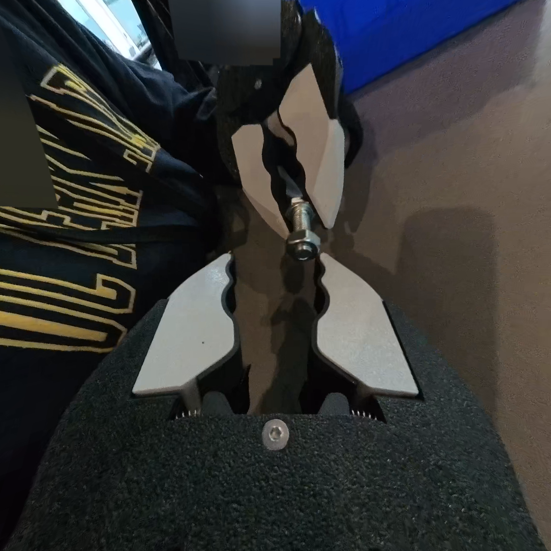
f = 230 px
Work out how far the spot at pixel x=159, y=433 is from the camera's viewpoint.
approximately 1.9 inches

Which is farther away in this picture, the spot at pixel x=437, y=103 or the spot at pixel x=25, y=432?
the spot at pixel x=437, y=103

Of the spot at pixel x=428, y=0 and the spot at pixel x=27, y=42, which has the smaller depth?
the spot at pixel x=27, y=42

